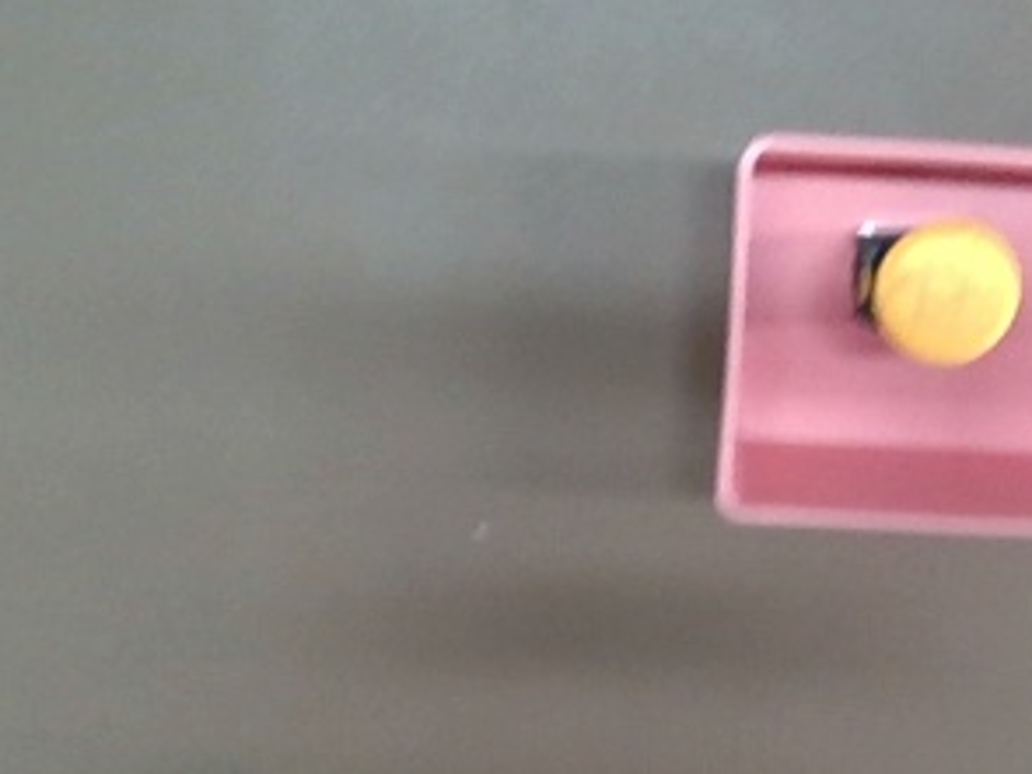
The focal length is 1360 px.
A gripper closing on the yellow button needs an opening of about 0.039m.
